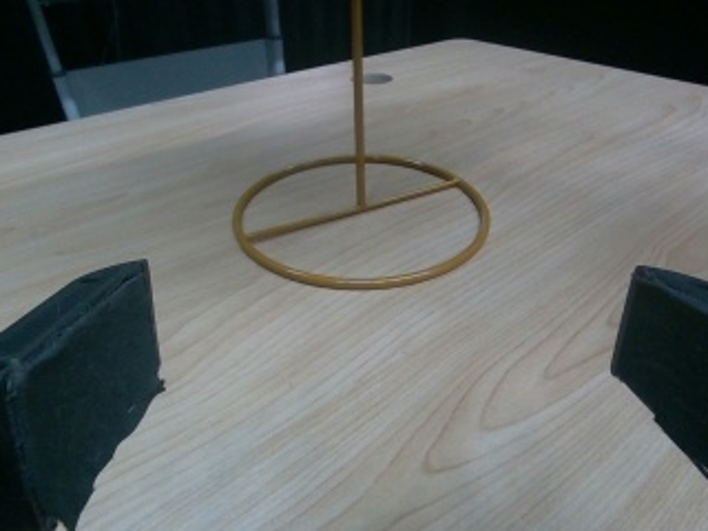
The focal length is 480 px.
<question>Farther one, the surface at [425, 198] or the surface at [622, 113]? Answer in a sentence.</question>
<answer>The surface at [622, 113] is more distant.</answer>
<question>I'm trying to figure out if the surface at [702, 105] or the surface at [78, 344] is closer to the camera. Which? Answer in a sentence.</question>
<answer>It looks like the surface at [78, 344] is nearer.</answer>
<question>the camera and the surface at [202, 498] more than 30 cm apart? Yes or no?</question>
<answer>No.</answer>
